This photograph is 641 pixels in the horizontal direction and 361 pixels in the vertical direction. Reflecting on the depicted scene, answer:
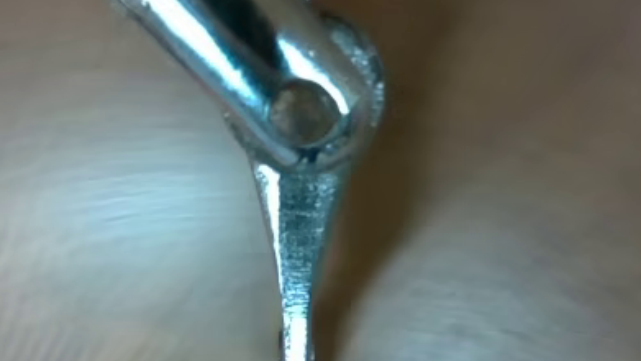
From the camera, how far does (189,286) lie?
95 millimetres

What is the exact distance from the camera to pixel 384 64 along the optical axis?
0.234 ft

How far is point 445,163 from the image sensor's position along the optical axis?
0.077 meters

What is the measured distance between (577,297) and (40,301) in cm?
9.9

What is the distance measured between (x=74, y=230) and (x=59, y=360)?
0.038 meters

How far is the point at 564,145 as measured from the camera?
73 mm

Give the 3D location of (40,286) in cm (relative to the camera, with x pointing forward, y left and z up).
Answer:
(10.2, 5.6, -2.1)

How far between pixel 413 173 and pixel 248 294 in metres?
0.037

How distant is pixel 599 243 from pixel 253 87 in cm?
5.4

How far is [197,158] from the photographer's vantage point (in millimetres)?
82

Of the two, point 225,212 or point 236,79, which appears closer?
point 236,79

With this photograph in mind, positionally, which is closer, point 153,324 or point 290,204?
point 290,204

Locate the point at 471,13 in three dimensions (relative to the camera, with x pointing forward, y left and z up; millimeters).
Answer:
(67, -18, 20)

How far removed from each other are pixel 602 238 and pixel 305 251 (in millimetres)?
43

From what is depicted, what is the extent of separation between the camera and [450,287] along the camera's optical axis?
3.40 inches

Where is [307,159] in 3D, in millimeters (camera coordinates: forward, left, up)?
(71, 2, 3)

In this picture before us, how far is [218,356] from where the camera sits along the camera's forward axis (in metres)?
0.103

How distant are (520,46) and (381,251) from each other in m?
0.036

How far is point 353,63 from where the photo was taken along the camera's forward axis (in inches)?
2.71

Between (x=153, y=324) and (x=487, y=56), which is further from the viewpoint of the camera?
(x=153, y=324)

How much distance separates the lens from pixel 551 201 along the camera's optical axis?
0.252ft
